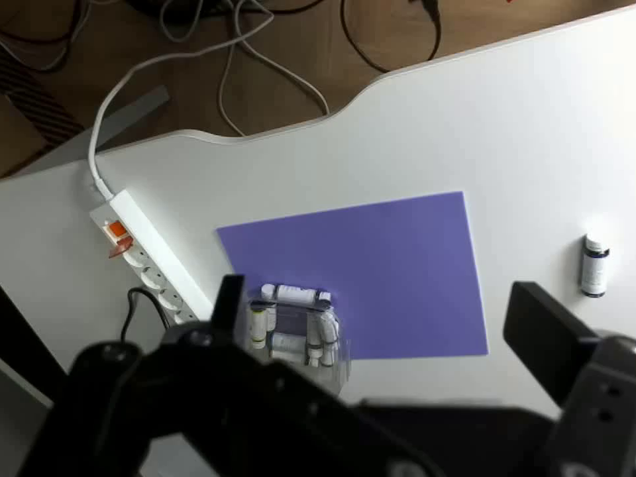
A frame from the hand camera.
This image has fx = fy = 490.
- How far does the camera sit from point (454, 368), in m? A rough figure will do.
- About 0.73 m.
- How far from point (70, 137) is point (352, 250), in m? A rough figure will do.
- About 1.32 m.
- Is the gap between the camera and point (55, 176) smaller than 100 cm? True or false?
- True.
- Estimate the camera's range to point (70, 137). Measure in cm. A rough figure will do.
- About 157 cm.
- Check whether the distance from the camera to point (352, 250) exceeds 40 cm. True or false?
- True.
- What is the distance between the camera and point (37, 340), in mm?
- About 920 mm.
